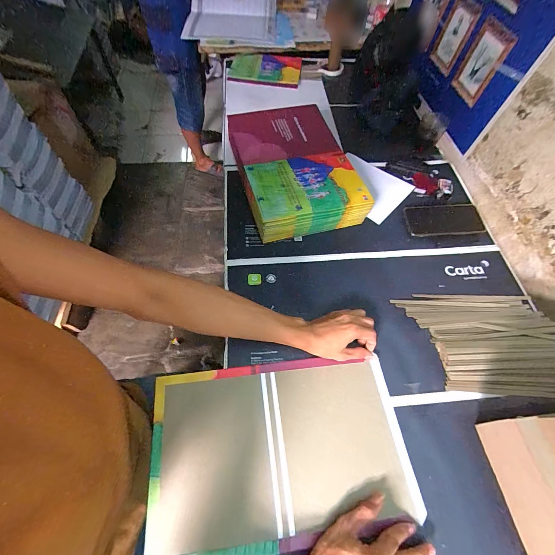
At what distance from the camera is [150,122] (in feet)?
6.861

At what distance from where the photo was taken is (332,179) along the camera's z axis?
0.591 meters

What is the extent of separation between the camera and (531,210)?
2.072ft

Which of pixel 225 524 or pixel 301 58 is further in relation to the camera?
pixel 301 58

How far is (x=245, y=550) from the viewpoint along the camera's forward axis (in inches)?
13.68

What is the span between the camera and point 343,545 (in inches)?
12.76

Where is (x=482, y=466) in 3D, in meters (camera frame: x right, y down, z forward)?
(0.316, 0.292, 0.413)

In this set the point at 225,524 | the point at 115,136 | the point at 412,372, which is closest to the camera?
the point at 225,524

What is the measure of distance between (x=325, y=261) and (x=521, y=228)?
51.1 centimetres

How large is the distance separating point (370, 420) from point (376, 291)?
0.776ft

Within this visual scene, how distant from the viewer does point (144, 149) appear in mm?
2046

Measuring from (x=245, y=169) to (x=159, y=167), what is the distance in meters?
1.655

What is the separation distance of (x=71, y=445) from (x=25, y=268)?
0.654ft

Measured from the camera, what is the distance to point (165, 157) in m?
2.068

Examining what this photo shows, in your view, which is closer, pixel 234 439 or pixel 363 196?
pixel 234 439

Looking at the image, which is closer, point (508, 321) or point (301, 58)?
point (508, 321)

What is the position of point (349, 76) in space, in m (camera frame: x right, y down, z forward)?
(0.331, -0.929, 1.236)

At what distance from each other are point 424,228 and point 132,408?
693 millimetres

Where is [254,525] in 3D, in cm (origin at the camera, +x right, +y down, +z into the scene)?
(-3.0, 32.9, 35.5)

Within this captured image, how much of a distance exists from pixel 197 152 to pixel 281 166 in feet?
5.065

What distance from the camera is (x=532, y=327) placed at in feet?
1.691

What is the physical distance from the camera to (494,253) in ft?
2.043

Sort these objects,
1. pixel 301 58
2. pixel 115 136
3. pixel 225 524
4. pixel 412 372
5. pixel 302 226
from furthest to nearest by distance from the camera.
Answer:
pixel 115 136
pixel 301 58
pixel 302 226
pixel 412 372
pixel 225 524
